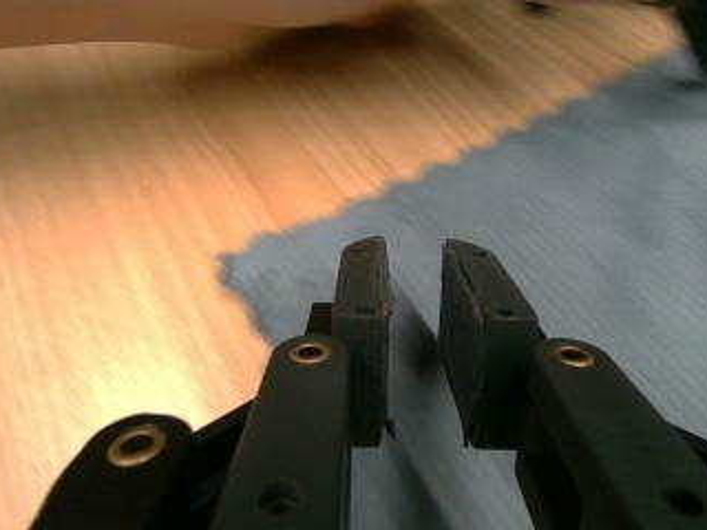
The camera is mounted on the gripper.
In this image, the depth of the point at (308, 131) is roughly 15.3 centimetres.
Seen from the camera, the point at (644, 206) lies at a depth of 13.4 centimetres.
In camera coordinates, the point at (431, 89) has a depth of 16.1 centimetres.
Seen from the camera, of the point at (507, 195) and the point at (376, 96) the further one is the point at (376, 96).
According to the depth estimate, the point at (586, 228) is 13.1 centimetres from the camera.
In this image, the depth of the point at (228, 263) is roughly 12.8 centimetres.
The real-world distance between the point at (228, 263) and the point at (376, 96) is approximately 7.6 centimetres.
